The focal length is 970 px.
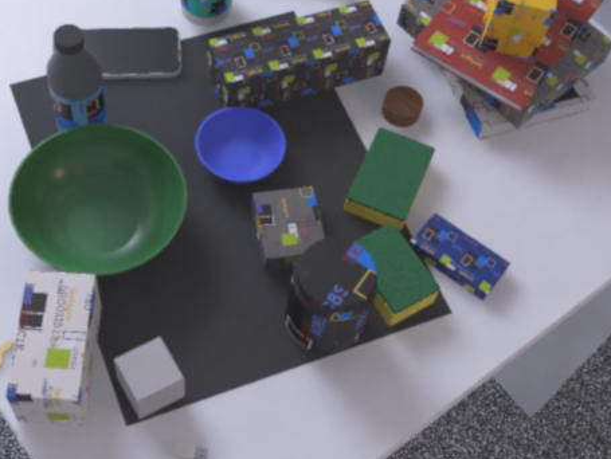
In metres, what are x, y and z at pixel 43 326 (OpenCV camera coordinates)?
(-0.256, 0.095, 0.934)

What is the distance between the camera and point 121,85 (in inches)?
46.55

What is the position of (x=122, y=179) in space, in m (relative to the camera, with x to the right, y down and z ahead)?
(-0.209, -0.058, 1.103)

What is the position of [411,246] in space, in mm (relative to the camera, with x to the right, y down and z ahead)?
(119, 19, 1098)

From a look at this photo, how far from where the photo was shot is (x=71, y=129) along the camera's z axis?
3.511 ft

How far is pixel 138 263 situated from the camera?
996mm

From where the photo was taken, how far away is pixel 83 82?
1.022m

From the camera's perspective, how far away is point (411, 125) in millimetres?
1196

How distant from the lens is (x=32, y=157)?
105.3 cm

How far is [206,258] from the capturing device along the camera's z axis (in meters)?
1.076

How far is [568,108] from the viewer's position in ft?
3.987

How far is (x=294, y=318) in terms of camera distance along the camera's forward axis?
3.278 feet
